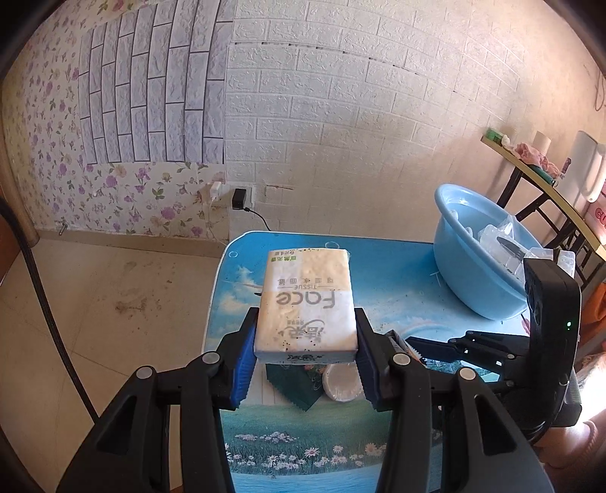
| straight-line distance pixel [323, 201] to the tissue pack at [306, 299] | 72.5 centimetres |
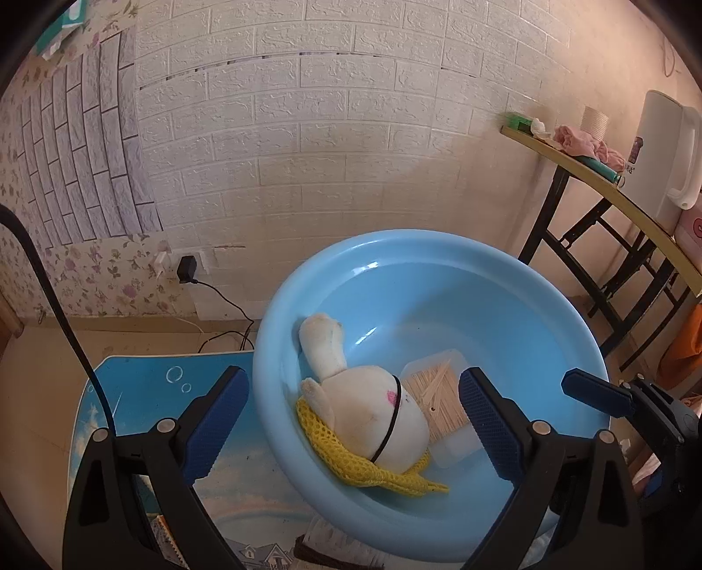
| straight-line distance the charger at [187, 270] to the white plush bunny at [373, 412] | 68.1 centimetres |
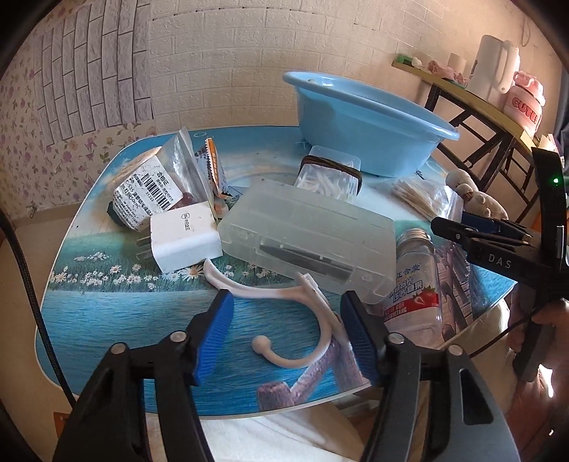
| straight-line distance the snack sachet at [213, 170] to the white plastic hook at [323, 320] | 13.7 centimetres |
